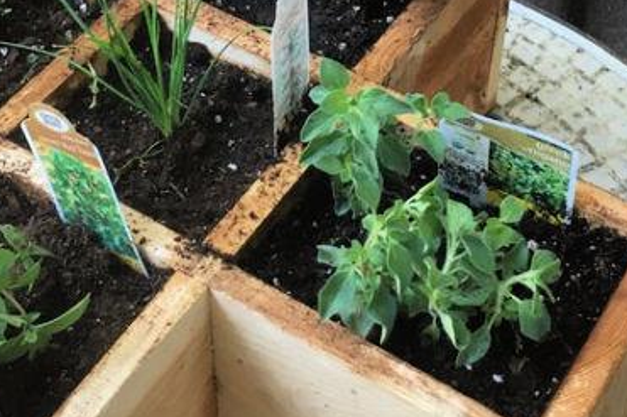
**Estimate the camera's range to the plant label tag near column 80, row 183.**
~1040 mm

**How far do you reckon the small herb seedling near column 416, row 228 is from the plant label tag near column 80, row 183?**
~182 mm

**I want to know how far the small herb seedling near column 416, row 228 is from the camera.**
~1009 mm

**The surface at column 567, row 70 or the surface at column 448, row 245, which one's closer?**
The surface at column 448, row 245

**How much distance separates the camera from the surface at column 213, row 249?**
~1058 mm

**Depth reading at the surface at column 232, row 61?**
~1198 mm

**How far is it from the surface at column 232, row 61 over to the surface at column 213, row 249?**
~170 mm

